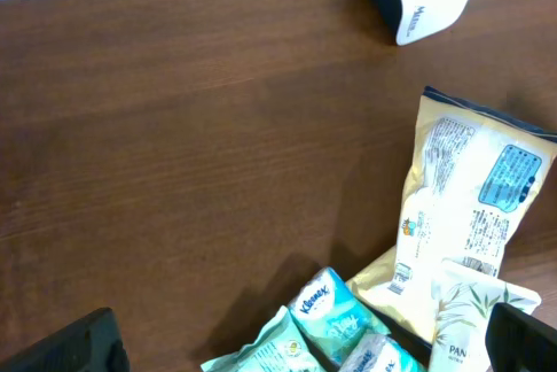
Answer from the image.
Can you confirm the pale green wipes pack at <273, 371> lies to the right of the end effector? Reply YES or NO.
NO
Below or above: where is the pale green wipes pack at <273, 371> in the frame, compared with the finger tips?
below
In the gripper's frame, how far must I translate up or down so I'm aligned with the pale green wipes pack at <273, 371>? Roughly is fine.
7 in down
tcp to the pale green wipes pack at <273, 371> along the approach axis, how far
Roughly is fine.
approx. 5 in
